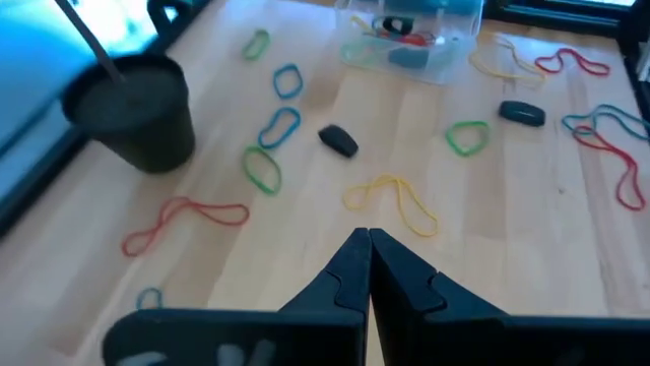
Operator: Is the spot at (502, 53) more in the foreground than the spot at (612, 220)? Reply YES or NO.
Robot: NO
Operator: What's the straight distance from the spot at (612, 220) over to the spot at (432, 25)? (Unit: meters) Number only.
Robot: 0.397
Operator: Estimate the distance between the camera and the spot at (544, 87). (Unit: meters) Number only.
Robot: 0.487
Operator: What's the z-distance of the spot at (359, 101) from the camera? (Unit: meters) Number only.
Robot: 0.469
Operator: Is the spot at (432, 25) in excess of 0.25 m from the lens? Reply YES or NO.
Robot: YES
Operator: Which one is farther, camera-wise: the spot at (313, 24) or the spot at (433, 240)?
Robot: spot at (313, 24)
